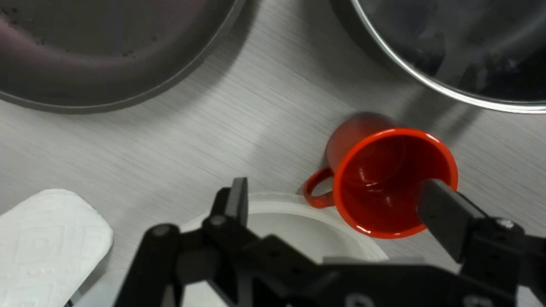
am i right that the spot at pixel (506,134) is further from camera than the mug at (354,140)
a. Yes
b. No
a.

